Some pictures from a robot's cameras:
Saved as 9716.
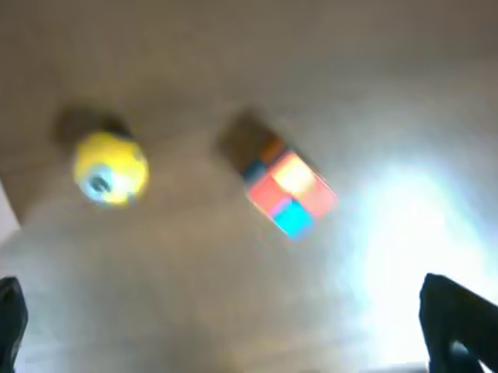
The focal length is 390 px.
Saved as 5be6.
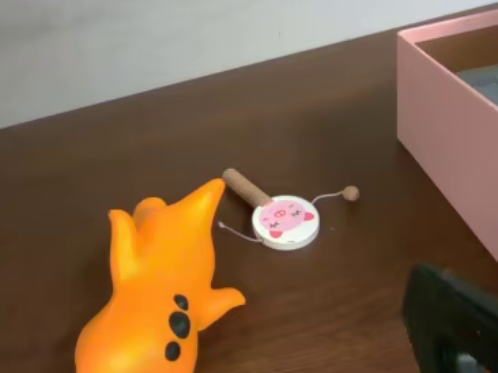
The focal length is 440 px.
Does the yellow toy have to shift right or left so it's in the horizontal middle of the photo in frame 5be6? right
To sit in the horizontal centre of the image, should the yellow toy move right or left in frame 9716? right
